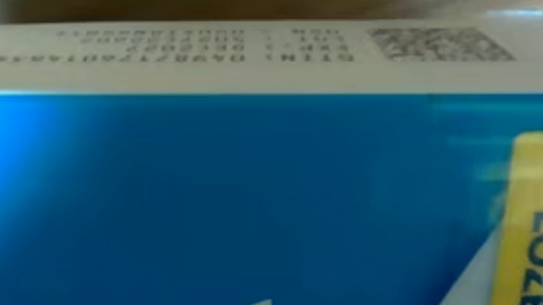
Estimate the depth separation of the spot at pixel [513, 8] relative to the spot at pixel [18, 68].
roughly 5.7 cm
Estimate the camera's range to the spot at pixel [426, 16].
roughly 11.1 cm
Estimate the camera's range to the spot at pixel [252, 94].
roughly 5.0 cm
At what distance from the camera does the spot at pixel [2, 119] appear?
roughly 4.9 cm
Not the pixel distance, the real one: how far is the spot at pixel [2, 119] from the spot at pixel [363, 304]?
roughly 3.5 cm
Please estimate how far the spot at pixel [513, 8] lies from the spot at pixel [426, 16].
roughly 1.4 cm
